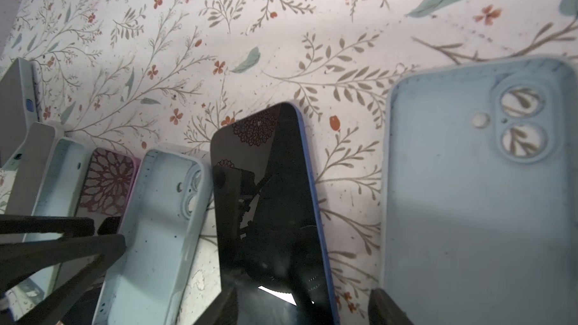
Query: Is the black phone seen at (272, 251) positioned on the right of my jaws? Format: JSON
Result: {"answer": false}
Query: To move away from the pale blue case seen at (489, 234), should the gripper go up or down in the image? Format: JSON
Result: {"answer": "down"}
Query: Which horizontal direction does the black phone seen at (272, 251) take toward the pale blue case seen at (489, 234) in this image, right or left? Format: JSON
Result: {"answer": "right"}
